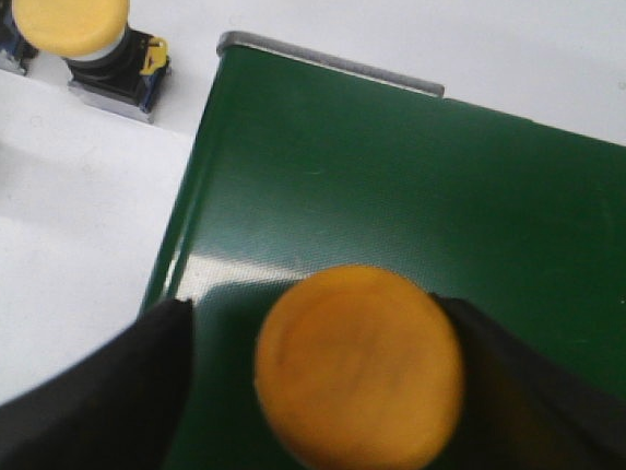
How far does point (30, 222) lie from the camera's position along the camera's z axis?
0.790ft

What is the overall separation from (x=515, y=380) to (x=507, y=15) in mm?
231

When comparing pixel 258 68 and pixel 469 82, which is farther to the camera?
pixel 469 82

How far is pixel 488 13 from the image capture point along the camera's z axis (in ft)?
0.873

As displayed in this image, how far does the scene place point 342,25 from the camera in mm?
261

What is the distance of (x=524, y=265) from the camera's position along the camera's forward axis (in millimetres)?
178

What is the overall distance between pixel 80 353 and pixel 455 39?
0.745ft

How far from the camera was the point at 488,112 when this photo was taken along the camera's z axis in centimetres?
18.4

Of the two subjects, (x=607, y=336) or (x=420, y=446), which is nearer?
(x=420, y=446)

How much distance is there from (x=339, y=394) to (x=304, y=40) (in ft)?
0.663

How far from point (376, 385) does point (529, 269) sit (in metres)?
0.098

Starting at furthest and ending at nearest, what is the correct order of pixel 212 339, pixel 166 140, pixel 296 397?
pixel 166 140, pixel 212 339, pixel 296 397

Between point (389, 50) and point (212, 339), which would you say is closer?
point (212, 339)

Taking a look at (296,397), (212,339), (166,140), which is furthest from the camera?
(166,140)

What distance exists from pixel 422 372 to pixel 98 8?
158 mm

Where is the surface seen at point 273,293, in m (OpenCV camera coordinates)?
(-0.013, 0.019, 0.173)

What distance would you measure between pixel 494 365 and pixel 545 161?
10.9cm

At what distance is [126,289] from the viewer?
0.239 metres

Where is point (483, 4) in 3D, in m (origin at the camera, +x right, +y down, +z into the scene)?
(0.086, -0.116, 0.267)

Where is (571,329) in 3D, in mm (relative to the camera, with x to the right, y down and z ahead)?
(83, 30, 175)

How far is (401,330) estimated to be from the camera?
0.105m

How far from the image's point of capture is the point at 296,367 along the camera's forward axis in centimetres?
10.0

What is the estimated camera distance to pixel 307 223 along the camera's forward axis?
0.176 m
